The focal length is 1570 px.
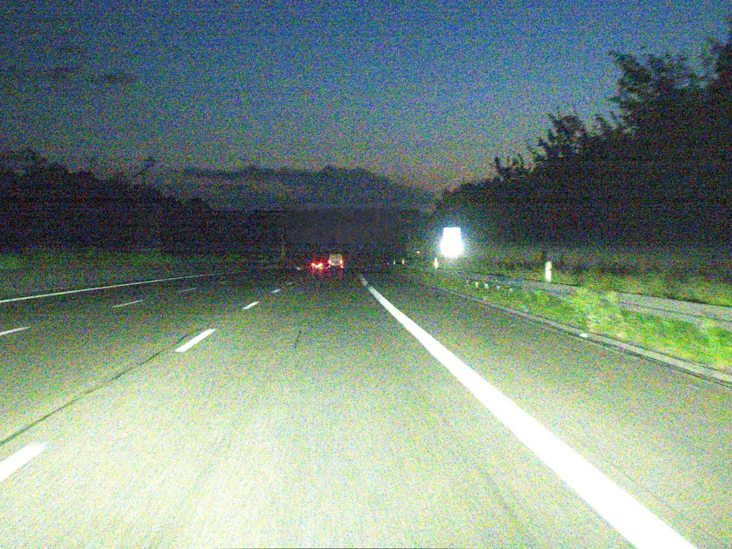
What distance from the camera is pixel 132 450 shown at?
11706 mm

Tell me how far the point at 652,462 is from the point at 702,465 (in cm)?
37

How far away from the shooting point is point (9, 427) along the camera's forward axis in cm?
1295

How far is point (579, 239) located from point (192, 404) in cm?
3909

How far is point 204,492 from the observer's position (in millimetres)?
9711

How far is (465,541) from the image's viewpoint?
8.21m

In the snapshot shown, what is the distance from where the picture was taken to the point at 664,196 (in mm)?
39040

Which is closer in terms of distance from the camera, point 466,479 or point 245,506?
point 245,506

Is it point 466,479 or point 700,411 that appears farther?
point 700,411

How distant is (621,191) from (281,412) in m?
31.9

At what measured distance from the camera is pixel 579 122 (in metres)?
57.7

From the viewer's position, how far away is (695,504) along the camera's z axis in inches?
377

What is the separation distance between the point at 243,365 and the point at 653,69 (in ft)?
70.9

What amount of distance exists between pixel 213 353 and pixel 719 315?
284 inches

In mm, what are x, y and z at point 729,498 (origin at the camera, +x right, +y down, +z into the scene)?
(2276, 1394, 9878)

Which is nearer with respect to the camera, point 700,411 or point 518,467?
point 518,467

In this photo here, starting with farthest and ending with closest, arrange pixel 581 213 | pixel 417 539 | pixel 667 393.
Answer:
pixel 581 213, pixel 667 393, pixel 417 539

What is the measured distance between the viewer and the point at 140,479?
405 inches

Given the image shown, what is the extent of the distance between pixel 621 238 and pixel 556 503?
3606 centimetres

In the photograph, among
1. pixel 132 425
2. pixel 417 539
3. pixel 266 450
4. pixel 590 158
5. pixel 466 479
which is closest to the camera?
pixel 417 539

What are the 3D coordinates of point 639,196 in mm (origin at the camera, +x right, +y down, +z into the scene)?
(7370, -2090, 42394)

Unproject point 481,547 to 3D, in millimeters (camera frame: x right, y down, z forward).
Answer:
(598, 1402, 8107)

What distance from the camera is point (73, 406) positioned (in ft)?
49.2
